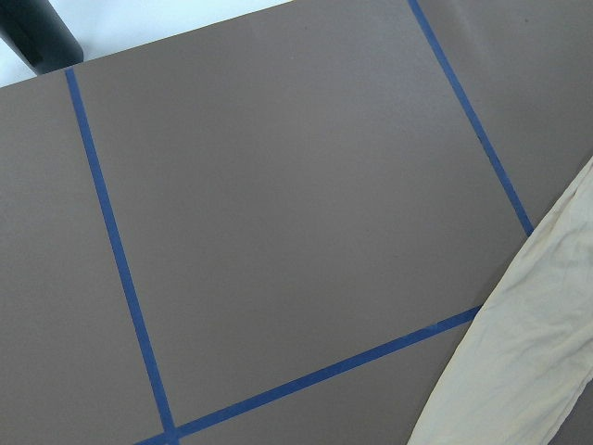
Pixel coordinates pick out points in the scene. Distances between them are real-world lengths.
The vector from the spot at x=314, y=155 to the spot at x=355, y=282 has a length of 140 mm.
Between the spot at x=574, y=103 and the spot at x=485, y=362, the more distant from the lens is the spot at x=574, y=103.
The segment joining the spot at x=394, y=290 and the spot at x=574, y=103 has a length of 302 mm.
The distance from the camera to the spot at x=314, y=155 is 459 mm.
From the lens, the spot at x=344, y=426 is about 396 mm away.
